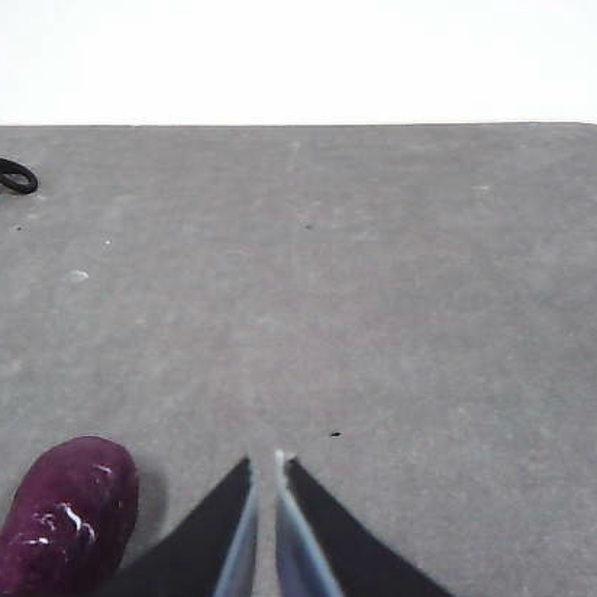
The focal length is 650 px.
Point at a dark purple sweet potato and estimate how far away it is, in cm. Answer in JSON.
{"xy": [61, 542], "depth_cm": 21.4}
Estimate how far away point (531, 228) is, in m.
0.517
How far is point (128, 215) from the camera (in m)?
0.539
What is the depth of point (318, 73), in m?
0.728
